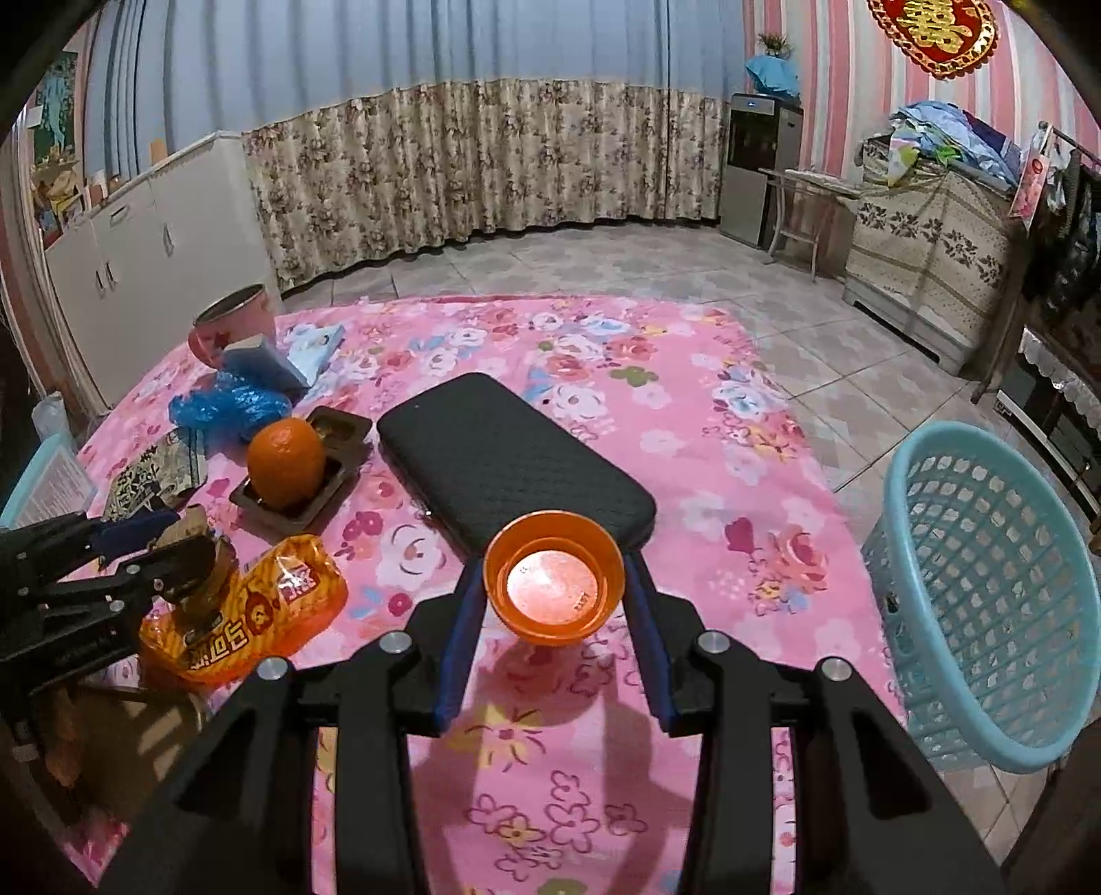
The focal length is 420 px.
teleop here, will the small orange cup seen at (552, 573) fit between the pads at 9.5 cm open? yes
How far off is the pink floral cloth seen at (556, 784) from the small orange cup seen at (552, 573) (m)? 0.075 m
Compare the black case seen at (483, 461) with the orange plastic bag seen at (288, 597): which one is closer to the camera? the orange plastic bag
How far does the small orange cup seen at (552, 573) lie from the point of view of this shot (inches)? 4.6 in
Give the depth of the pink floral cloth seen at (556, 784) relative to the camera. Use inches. 4.2 in
